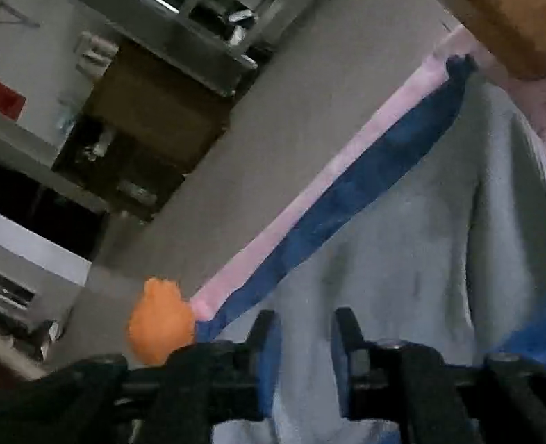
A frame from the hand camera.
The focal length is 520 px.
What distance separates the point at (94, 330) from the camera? ~2.97 meters
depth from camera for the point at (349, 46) ~1.70 meters
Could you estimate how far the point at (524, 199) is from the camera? ~0.30 meters
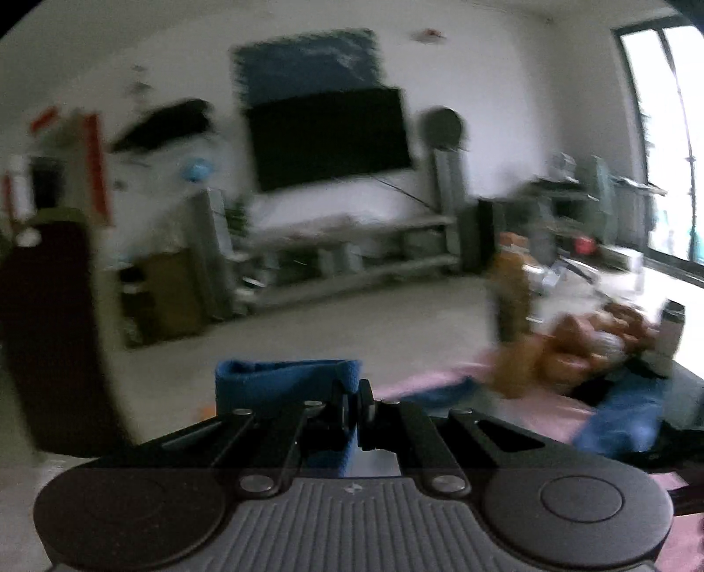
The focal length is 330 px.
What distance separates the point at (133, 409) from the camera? ~1.39 meters
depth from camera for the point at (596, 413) ~0.42 meters
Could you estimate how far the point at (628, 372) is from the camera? ~0.49 meters
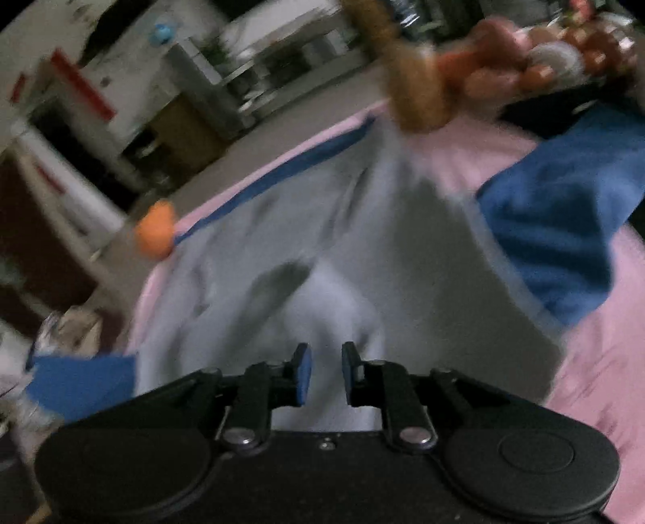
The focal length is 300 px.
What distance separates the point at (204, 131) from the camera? ~1.93 meters
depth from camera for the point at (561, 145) ~0.22 meters
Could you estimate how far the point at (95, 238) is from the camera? ~2.98 meters
